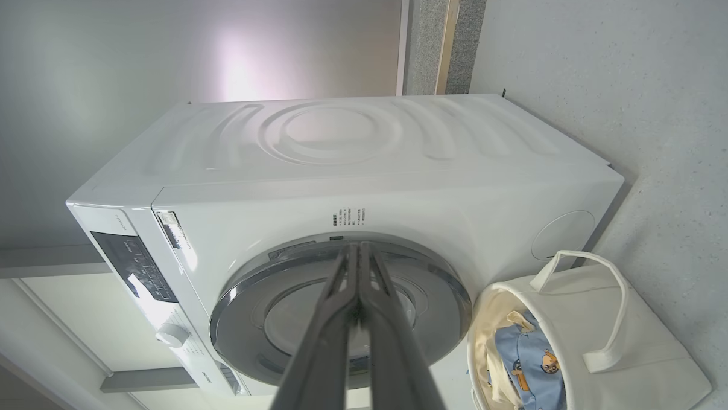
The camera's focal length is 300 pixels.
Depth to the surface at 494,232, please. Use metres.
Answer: 0.489
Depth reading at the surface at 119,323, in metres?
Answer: 1.410
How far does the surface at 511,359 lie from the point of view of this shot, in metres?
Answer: 0.469
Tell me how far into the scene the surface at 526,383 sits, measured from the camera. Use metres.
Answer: 0.445
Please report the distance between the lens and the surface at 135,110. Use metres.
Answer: 1.157
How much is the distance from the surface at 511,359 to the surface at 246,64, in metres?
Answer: 1.271
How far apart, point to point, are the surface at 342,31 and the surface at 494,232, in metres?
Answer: 1.036
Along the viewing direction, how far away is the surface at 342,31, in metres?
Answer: 1.162
